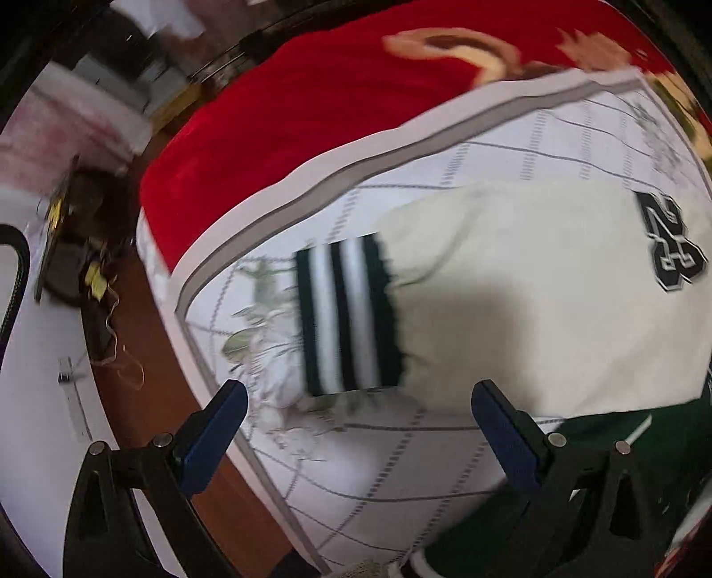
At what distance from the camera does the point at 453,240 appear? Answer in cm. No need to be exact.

Depth: 18 cm.

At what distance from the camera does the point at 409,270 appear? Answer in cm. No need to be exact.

Depth: 18 cm.

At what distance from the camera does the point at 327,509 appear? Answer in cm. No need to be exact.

Depth: 18 cm.

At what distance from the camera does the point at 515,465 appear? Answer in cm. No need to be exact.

Depth: 7 cm.

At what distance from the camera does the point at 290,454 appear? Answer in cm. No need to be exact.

Depth: 19 cm.

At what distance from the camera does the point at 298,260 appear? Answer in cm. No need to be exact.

Depth: 20 cm.

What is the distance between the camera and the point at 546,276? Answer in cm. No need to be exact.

Depth: 17 cm.

